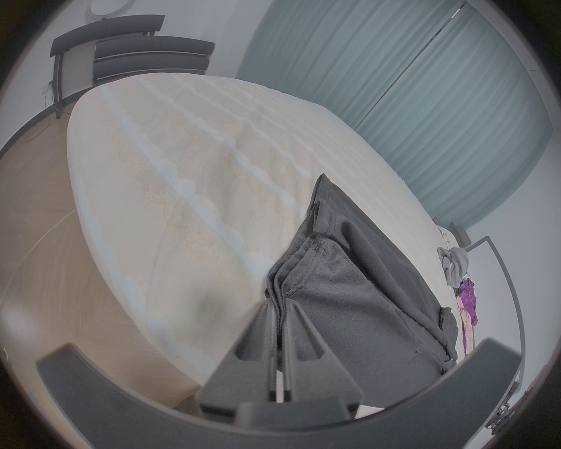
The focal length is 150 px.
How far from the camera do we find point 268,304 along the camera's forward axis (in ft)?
0.266

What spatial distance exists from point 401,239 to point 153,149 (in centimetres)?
43.3

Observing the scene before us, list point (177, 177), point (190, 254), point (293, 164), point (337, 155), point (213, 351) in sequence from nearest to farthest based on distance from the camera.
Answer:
point (213, 351) → point (190, 254) → point (177, 177) → point (293, 164) → point (337, 155)

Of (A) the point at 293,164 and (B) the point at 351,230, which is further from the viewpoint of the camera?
(A) the point at 293,164

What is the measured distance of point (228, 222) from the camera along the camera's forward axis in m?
0.113

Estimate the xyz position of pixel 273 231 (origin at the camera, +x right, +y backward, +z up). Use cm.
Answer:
(-0.5, -13.0, -0.5)

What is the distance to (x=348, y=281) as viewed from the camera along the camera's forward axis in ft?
0.406

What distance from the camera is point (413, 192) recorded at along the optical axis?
122.3cm

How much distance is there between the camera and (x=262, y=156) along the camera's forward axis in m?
0.181

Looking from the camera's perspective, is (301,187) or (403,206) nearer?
(301,187)

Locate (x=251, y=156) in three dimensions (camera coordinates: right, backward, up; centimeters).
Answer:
(-3.4, -16.9, 8.2)

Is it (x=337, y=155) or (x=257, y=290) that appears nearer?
(x=257, y=290)

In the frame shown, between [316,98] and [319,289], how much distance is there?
177.1 centimetres

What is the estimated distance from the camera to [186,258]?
85mm

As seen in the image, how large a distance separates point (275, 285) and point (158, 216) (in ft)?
0.308

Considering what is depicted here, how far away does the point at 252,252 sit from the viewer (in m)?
0.110

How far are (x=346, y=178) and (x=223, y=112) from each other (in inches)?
10.10

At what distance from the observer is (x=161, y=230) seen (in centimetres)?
8.4

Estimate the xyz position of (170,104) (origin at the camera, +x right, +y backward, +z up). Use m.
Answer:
(-0.161, -0.155, 0.179)

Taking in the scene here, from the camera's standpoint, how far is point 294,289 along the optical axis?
0.335 feet

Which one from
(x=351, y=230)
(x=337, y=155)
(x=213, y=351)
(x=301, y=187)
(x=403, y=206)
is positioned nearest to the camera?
(x=213, y=351)

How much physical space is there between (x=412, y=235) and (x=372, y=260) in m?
0.332

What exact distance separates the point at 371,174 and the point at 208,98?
1.541 feet
